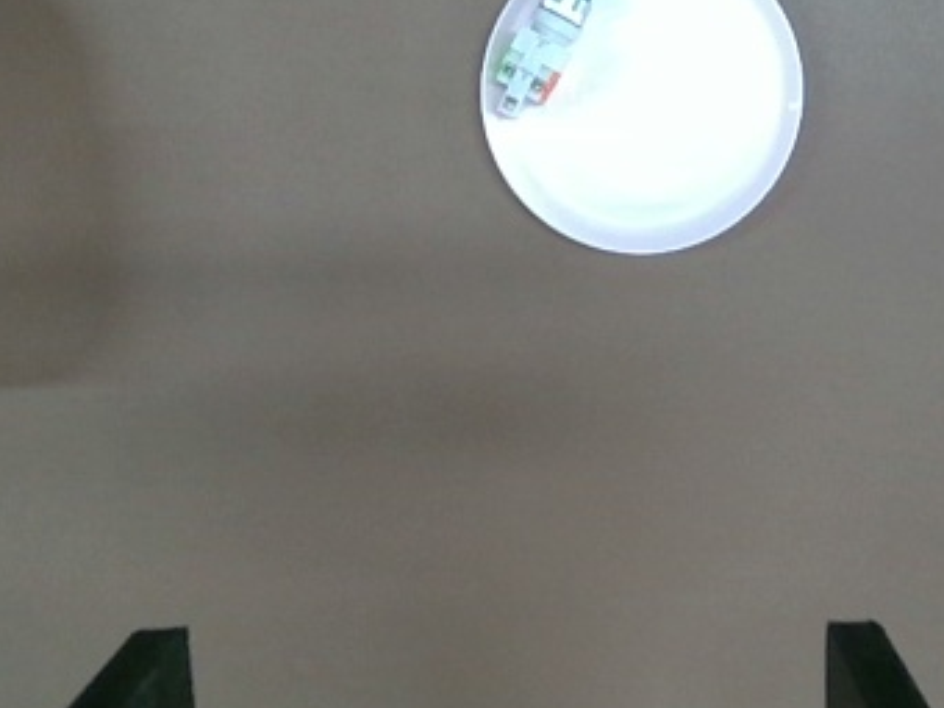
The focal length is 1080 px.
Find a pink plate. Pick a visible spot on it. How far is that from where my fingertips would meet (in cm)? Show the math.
Where the fingertips would meet: pixel (510, 645), depth ~ 16.4 cm
Pink plate: pixel (670, 126), depth ~ 63.5 cm
Forward = object depth - fingertip depth = 63.5 - 16.4 = 47.1 cm
Right of the fingertips ~ 6.3 cm
Down from the fingertips ~ -13.5 cm
Distance = sqrt(forward**2 + right**2 + down**2) = sqrt(47.1**2 + 6.3**2 + (-13.5)**2) = 49.4 cm
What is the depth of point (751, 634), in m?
0.678
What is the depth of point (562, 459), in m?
0.669
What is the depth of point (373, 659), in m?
0.695
